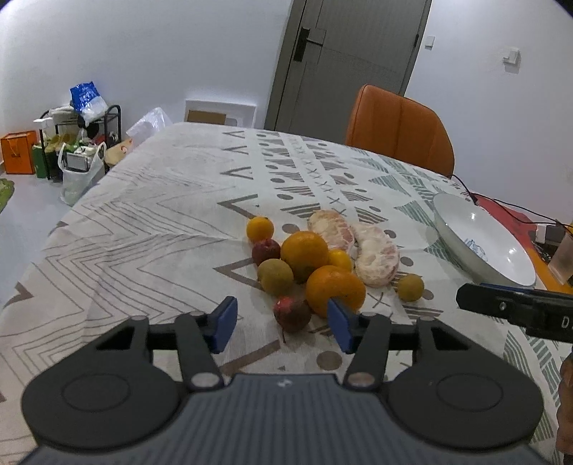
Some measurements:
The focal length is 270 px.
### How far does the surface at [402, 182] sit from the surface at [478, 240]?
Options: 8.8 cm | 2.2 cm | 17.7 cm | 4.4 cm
17.7 cm

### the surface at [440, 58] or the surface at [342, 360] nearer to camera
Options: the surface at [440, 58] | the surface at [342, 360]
the surface at [342, 360]

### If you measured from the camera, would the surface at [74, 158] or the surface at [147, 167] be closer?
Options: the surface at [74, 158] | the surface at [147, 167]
the surface at [147, 167]

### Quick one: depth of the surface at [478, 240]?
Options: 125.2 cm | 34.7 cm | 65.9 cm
34.7 cm

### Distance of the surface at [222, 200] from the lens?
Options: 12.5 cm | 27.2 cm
27.2 cm

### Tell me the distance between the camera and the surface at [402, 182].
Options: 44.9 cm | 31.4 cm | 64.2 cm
44.9 cm

